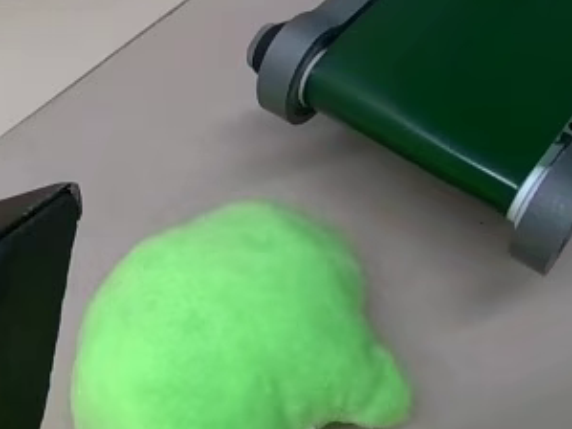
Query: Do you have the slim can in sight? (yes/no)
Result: no
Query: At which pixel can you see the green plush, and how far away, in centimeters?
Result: (230, 372), 21 cm
